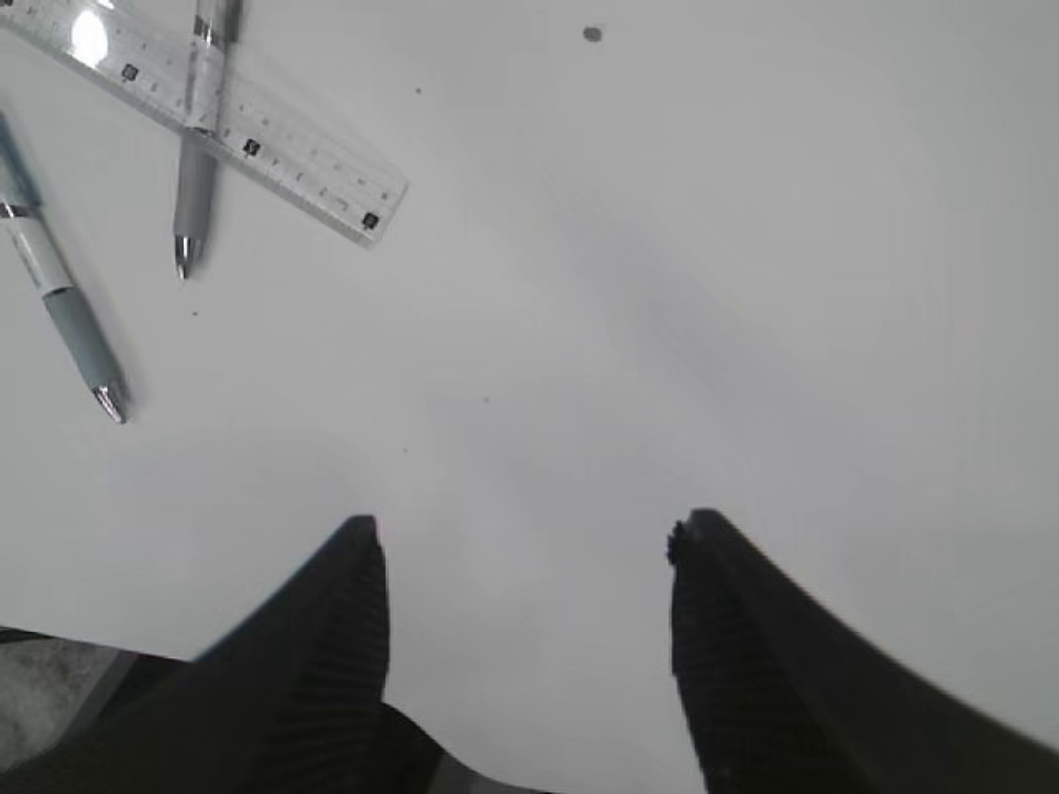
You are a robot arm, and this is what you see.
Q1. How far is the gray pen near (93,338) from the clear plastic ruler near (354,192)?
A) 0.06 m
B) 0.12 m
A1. B

